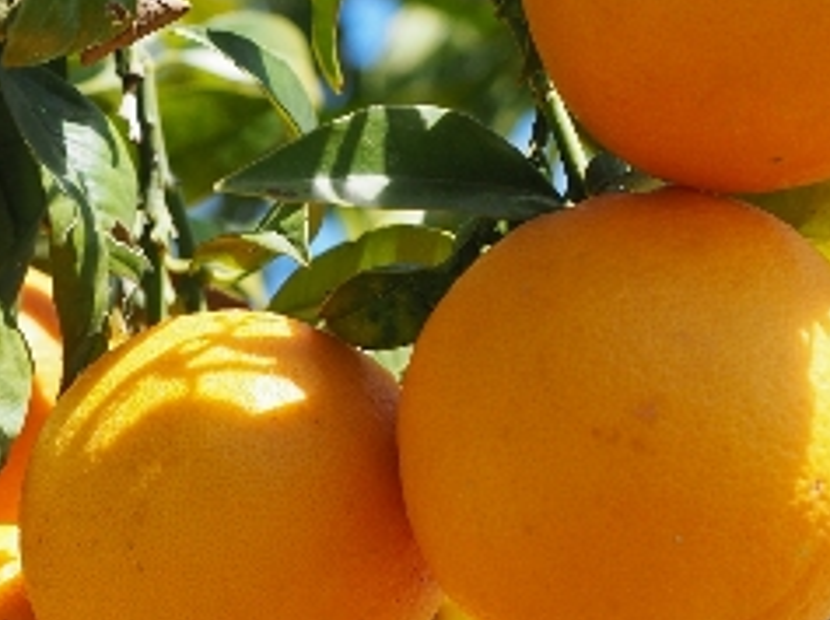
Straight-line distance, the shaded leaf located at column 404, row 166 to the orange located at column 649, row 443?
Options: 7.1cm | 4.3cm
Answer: 7.1cm
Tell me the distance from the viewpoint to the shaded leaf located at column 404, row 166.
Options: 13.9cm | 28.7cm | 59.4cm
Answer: 59.4cm
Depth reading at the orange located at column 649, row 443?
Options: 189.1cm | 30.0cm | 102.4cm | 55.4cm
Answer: 55.4cm
